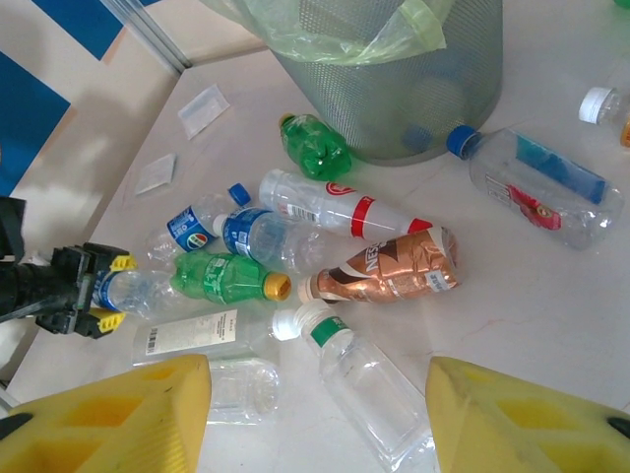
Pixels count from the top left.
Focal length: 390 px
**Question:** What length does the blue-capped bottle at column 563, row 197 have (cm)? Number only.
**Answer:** 16.5

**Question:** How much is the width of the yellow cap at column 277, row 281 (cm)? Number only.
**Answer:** 2.8

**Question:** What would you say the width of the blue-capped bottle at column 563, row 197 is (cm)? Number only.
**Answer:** 6.0

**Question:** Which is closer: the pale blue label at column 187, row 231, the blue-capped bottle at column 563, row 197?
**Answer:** blue-capped bottle

